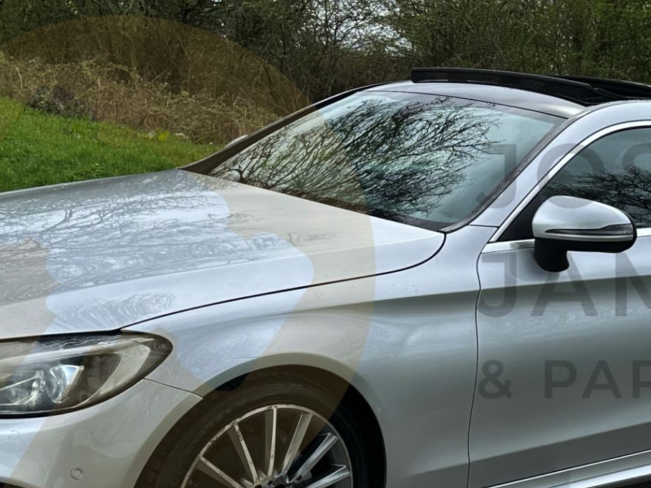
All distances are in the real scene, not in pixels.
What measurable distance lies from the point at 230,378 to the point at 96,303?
1.33 feet

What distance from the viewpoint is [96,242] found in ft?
11.5

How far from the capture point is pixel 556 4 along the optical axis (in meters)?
20.5

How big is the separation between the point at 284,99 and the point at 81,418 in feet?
64.8

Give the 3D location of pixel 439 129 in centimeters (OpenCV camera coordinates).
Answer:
(43, -43, 431)

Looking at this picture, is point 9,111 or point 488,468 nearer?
point 488,468

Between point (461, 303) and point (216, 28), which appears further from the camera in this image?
point (216, 28)

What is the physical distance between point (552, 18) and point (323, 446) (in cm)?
1821

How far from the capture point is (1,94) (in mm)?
17398

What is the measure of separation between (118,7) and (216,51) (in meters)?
2.07

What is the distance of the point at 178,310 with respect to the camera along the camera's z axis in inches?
121

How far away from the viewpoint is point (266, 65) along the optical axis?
22765 millimetres

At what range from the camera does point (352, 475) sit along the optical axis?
3.43 metres

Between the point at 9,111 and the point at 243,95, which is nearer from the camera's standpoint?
the point at 9,111

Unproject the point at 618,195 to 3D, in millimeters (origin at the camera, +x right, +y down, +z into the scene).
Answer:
(1066, -176, 4135)

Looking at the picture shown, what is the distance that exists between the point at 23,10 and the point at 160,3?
7.83 feet

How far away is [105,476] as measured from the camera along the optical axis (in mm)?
2959

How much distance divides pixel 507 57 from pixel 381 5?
2.99 meters

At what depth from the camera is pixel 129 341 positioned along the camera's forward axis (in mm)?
3008

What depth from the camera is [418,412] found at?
347 centimetres

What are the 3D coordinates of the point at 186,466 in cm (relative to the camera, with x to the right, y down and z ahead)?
(-37, 60, 310)

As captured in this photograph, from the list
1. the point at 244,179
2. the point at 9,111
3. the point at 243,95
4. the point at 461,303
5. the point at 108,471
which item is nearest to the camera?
the point at 108,471

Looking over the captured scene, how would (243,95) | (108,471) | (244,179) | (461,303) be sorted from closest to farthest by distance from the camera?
(108,471), (461,303), (244,179), (243,95)
